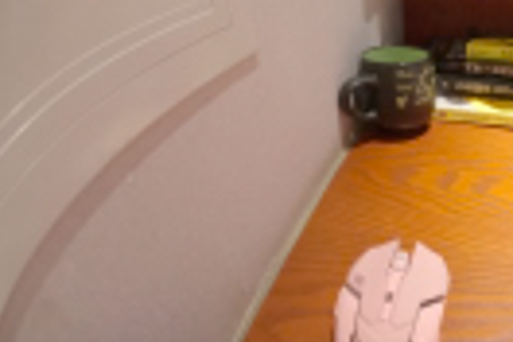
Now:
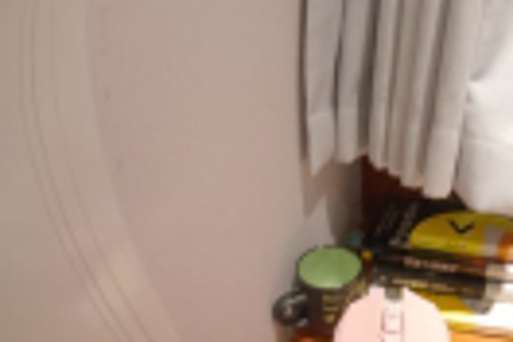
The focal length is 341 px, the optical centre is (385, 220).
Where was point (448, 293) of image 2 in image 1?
[511, 96]
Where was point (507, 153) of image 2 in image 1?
out of view
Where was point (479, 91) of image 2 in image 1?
out of view
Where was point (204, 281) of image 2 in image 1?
[286, 5]
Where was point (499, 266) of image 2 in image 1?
out of view
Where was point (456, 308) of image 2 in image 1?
out of view
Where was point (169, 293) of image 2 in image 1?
out of view
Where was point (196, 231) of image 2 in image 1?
out of view
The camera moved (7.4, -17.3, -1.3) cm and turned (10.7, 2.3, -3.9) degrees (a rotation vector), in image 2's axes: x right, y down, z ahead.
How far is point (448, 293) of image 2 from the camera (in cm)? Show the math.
Same point in image 1: (511, 96)
Lens distortion: too large to triangulate
Estimated depth ~ 45.7 cm
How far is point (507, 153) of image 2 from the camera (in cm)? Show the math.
Same point in image 1: out of view, so can't triangulate
Estimated depth ~ 30.3 cm
